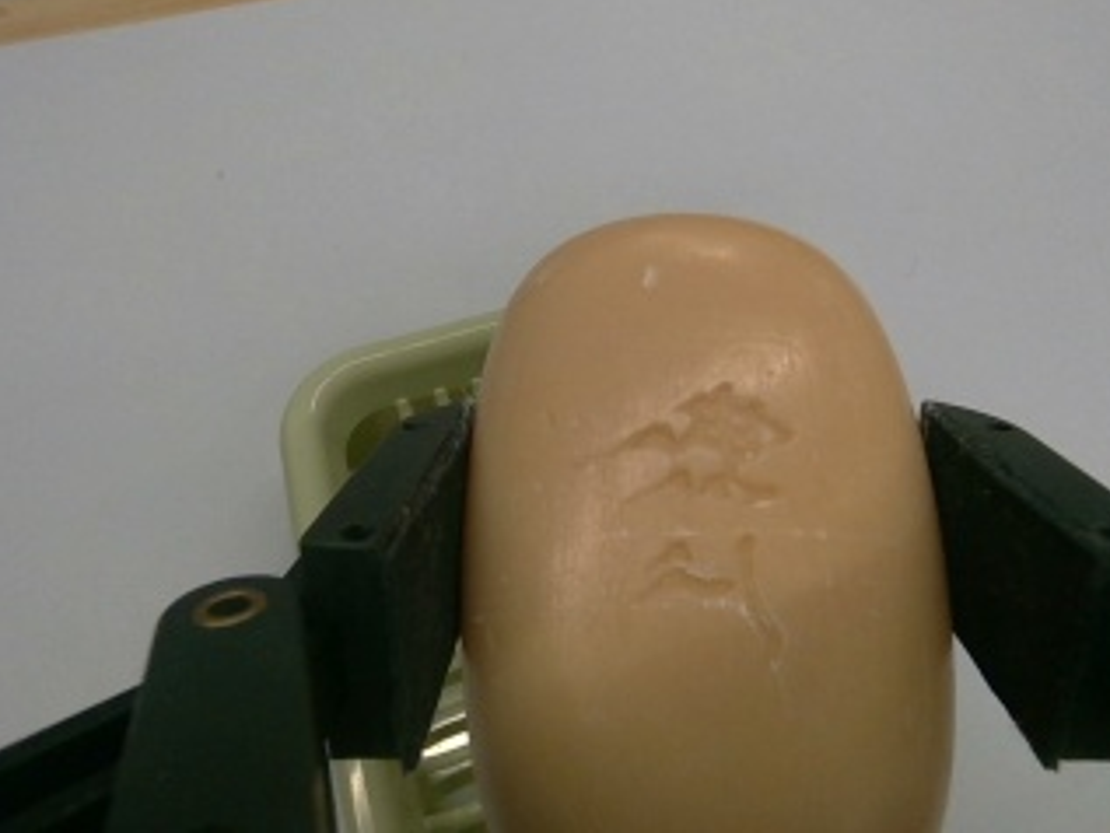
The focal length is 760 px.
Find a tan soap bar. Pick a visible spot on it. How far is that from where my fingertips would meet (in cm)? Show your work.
Where the fingertips would meet: at (681, 463), depth ≈ 11.4 cm
Tan soap bar: at (705, 628), depth ≈ 7.4 cm
Forward = object depth - fingertip depth = 7.4 - 11.4 = -4.0 cm
Right of the fingertips ≈ -0.1 cm
Down from the fingertips ≈ 1.3 cm
Total distance = √(forward² + right² + down²) = √((-4.0)² + (-0.1)² + 1.3²) = 4.2 cm
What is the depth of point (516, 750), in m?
0.076
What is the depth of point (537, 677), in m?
0.076
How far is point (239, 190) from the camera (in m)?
0.238
